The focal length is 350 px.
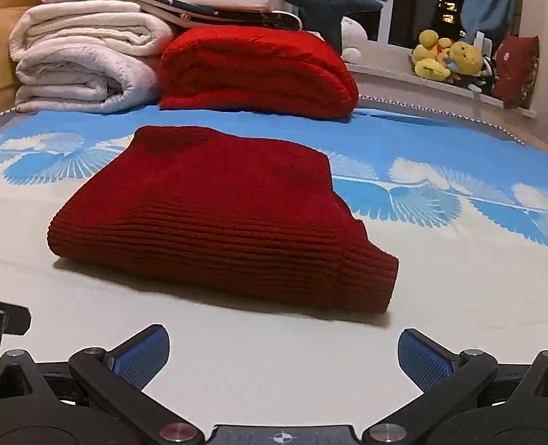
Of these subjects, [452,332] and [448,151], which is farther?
[448,151]

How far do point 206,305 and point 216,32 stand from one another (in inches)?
33.38

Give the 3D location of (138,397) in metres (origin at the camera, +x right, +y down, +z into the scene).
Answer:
(-0.030, 0.037, 0.066)

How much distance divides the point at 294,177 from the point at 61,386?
33.3cm

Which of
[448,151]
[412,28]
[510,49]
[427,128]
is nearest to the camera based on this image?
[448,151]

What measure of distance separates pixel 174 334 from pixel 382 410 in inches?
6.67

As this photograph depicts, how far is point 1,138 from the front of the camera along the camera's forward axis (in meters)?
0.741

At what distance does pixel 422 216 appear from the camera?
492 millimetres

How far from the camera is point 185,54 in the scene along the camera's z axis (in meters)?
0.885

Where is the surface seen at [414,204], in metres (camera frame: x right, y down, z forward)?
(0.219, -0.030, 0.526)

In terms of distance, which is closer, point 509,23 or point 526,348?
point 526,348

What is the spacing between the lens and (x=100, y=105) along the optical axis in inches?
36.66

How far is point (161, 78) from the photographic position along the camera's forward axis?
940 mm

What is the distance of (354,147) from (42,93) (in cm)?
101.5

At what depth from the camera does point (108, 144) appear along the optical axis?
0.671m

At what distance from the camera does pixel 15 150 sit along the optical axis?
64.7cm

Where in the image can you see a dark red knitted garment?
(221,217)

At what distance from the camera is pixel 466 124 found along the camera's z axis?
123.1 centimetres
